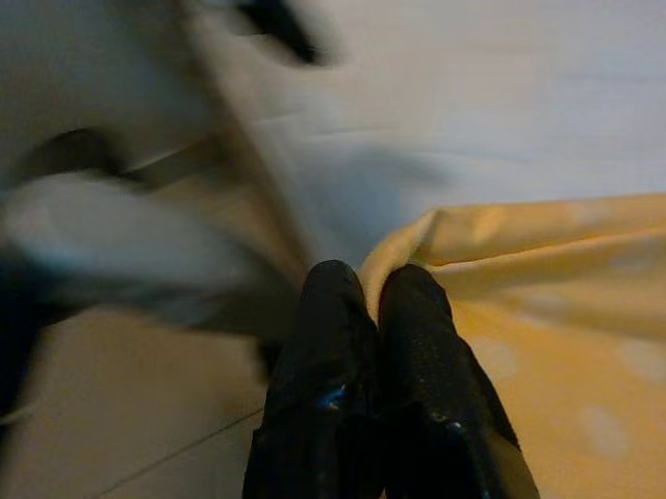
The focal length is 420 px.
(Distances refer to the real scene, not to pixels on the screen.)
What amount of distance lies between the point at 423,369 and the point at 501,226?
56 mm

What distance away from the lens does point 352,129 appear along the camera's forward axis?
1.106 ft

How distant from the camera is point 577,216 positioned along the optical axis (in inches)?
4.35

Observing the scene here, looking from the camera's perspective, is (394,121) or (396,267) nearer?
(396,267)

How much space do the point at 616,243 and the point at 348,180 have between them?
0.234 meters

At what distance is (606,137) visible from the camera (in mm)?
259

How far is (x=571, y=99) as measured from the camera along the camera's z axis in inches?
11.11

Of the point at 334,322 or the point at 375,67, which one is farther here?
the point at 375,67

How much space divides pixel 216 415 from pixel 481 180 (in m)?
0.760

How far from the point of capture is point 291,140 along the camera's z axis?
38.8cm

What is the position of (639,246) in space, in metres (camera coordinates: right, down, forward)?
(0.085, 0.000, 0.117)

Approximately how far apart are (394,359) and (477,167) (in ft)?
0.773

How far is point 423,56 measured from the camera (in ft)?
1.113

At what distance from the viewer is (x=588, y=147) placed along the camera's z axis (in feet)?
0.849

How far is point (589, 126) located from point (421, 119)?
10.8 centimetres

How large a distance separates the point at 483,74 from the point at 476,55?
0.077 feet

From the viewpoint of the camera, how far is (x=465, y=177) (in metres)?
0.275

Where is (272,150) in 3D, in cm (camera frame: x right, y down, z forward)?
(-5.9, -9.1, 40.4)

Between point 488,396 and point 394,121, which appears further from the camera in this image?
point 394,121

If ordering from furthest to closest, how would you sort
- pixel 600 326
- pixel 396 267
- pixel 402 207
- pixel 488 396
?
1. pixel 402 207
2. pixel 600 326
3. pixel 396 267
4. pixel 488 396

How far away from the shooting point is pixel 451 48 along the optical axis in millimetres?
336

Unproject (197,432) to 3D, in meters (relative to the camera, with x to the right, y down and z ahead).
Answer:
(-0.270, 0.371, 0.836)

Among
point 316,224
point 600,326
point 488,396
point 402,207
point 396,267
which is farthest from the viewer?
point 316,224
